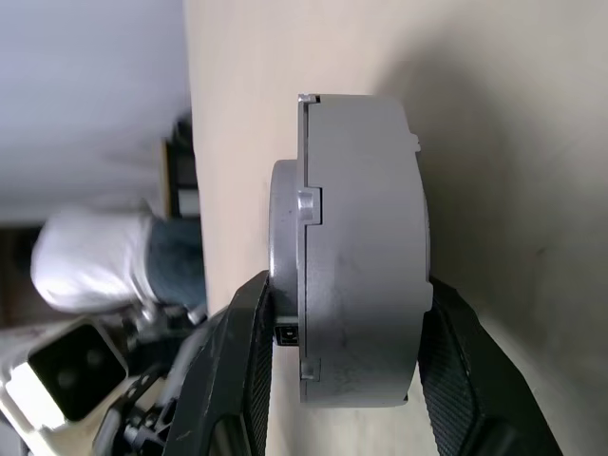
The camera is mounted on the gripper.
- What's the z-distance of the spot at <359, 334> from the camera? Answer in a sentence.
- The camera is 75 millimetres from the spot at <359, 334>.
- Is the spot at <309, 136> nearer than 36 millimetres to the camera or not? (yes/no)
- No.
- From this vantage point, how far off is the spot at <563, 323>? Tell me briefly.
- Close to 83 millimetres.
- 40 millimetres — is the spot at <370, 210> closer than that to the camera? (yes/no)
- No.
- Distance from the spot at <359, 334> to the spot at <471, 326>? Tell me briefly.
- ~21 millimetres
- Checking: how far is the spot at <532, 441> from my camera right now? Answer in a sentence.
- The depth is 60 millimetres.
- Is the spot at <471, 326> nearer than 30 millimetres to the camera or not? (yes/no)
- No.
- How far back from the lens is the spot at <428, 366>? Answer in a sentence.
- It's about 78 millimetres away.
